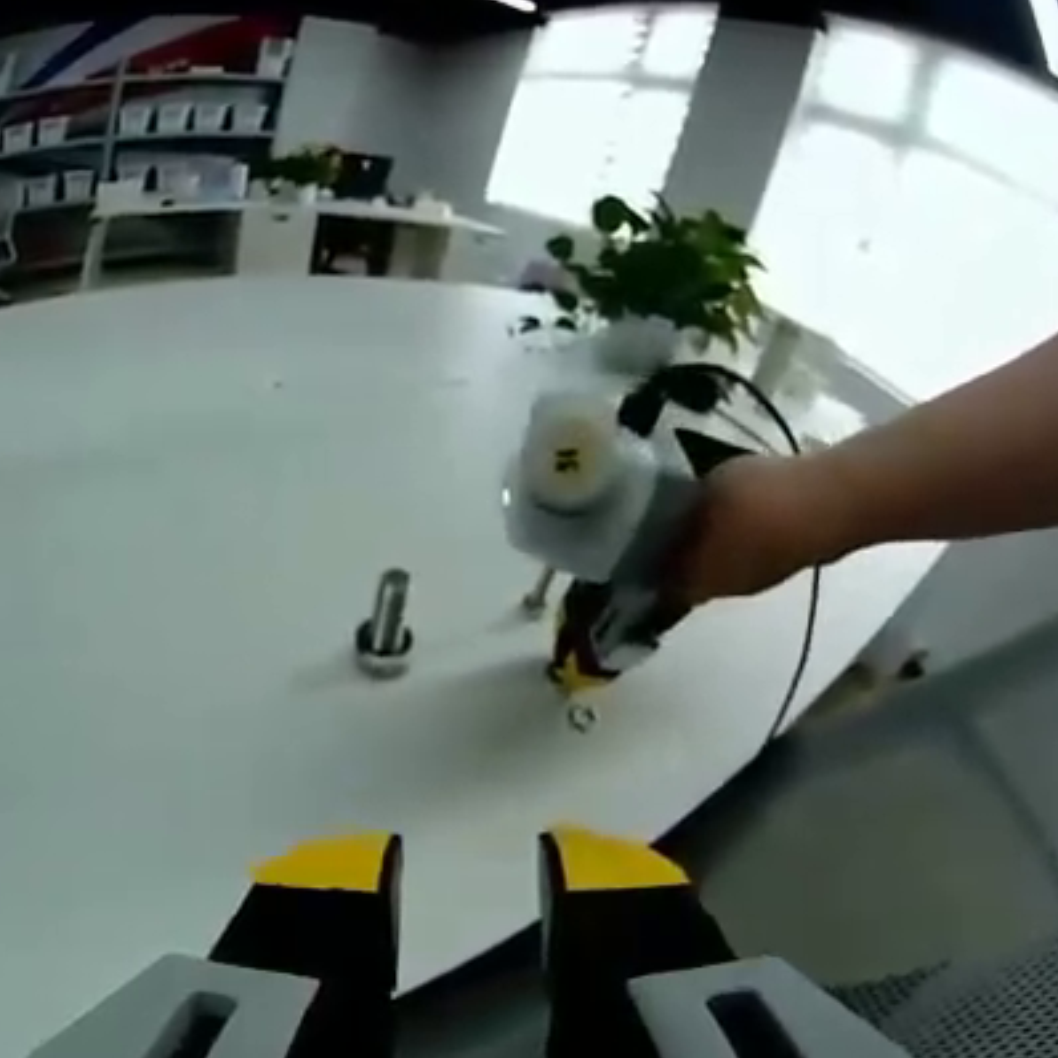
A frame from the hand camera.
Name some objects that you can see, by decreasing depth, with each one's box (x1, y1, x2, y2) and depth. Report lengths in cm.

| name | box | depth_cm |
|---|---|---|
| computer monitor | [332, 152, 393, 199] | 307.3 |
| green potted plant | [255, 144, 340, 202] | 265.6 |
| white desk | [80, 181, 505, 290] | 251.1 |
| white storage bin | [159, 159, 202, 199] | 240.6 |
| green potted plant | [518, 197, 763, 372] | 86.4 |
| metal bolt | [356, 569, 412, 678] | 32.7 |

